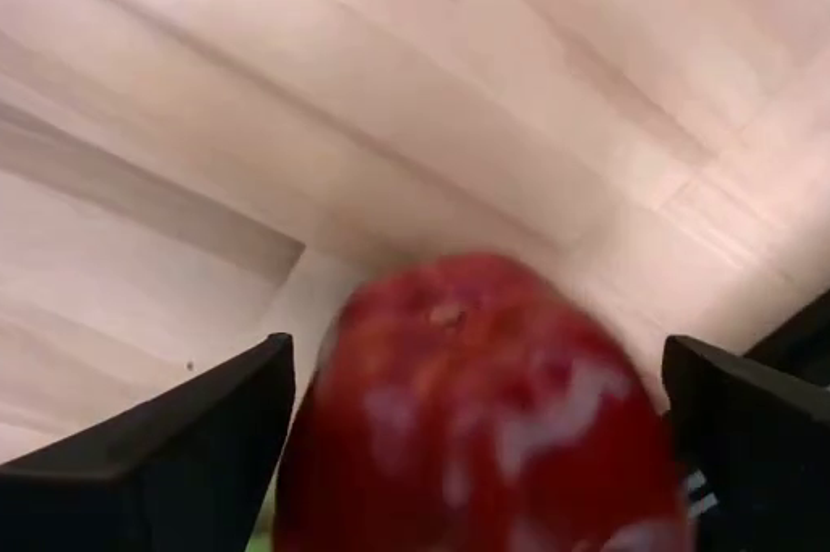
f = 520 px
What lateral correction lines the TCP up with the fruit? 0.004 m to the left
